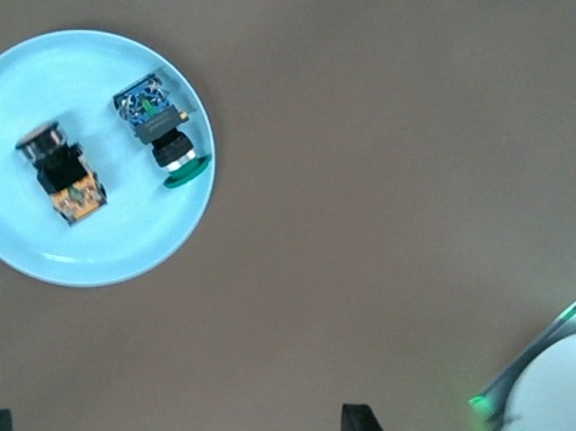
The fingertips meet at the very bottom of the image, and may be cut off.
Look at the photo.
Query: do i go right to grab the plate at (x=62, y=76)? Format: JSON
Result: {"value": false}
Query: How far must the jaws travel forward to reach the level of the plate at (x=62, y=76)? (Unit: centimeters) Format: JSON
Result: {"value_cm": 23.6}
